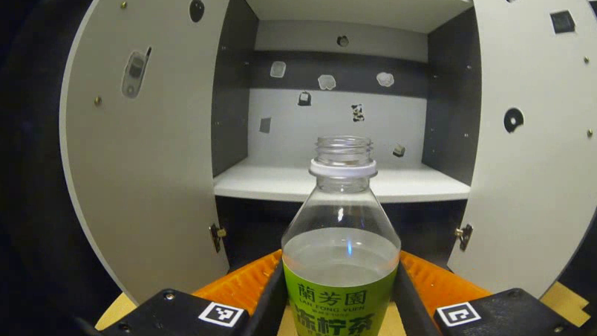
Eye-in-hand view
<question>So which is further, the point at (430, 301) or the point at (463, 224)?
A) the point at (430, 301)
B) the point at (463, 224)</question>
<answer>B) the point at (463, 224)</answer>
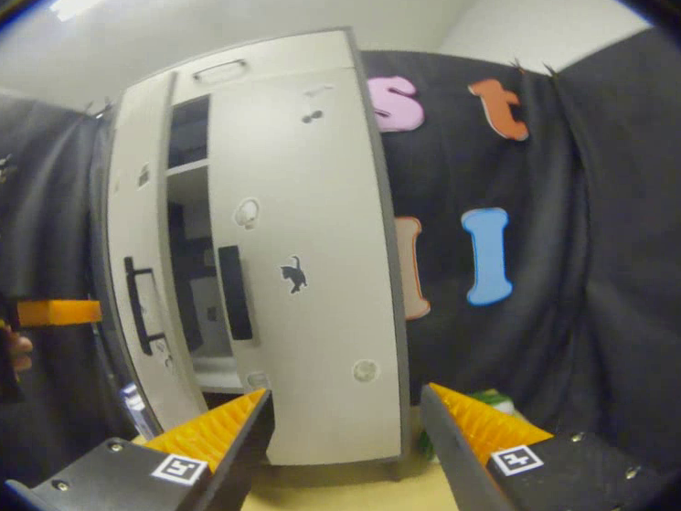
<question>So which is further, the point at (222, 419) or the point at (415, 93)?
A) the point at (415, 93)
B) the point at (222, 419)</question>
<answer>A) the point at (415, 93)</answer>
